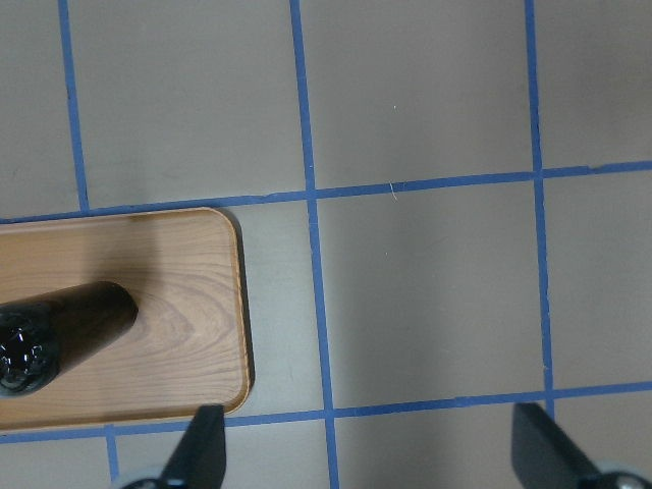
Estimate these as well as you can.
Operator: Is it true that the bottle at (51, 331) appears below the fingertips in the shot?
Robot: No.
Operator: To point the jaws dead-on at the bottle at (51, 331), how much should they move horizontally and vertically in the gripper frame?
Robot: Move 22.6 centimetres left and 2.9 centimetres down.
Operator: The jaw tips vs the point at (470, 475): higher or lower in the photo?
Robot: In the photo, the jaw tips appear higher than the point at (470, 475).
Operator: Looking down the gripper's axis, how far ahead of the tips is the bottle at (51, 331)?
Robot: 19.9 centimetres.
